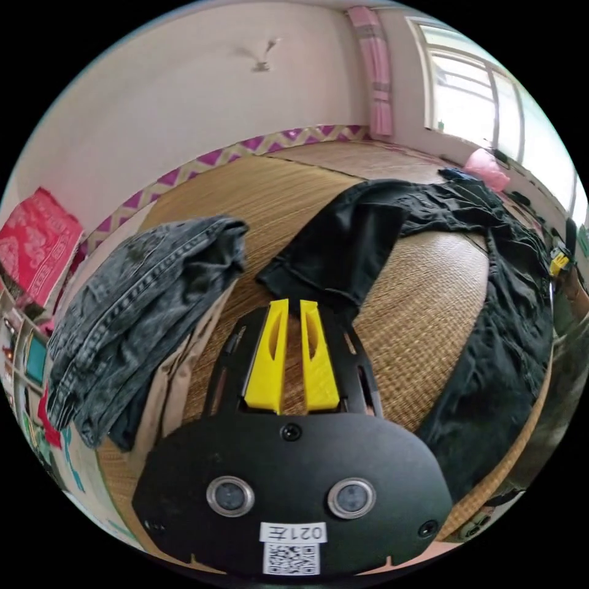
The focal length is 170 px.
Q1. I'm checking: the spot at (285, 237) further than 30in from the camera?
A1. No.

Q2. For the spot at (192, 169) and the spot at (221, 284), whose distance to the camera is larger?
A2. The spot at (192, 169).

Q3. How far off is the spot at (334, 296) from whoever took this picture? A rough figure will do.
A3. 9in.

